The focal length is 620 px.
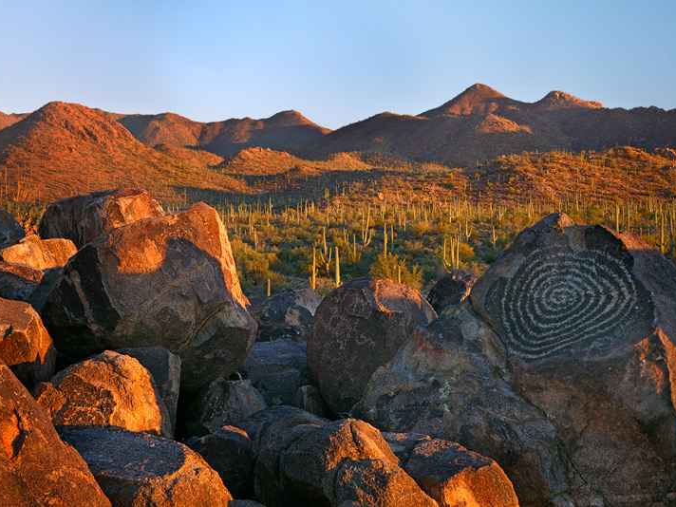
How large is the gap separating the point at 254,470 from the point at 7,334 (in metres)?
2.02

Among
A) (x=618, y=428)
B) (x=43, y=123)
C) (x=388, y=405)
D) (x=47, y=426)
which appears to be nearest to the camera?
(x=47, y=426)

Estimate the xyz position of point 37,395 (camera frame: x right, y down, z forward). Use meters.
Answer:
(-1.94, 0.92, 4.01)

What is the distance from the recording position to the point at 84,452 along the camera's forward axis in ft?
11.3

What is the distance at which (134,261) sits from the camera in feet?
18.2

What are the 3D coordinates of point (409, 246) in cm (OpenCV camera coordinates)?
(273, -27, 2368)

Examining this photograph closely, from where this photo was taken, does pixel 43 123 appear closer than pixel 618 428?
No

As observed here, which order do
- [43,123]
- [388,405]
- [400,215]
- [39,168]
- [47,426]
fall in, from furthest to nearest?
[43,123] → [39,168] → [400,215] → [388,405] → [47,426]

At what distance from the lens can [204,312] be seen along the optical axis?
5936 mm

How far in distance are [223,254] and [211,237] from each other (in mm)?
237

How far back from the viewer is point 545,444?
439 centimetres

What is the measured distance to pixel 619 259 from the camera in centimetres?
481

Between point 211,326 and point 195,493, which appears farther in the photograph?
point 211,326

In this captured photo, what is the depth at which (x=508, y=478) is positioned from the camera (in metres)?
3.99

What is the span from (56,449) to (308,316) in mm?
6324

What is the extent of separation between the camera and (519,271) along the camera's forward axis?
5.12m

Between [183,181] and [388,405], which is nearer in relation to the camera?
[388,405]

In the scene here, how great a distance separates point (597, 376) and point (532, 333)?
667mm

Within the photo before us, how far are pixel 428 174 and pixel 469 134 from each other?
34.3m

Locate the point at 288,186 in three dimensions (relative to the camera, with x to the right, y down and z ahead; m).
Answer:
(-4.12, -5.53, 51.37)

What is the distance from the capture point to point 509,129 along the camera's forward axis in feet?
247

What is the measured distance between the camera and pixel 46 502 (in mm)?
2695

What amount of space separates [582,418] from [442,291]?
4.64m
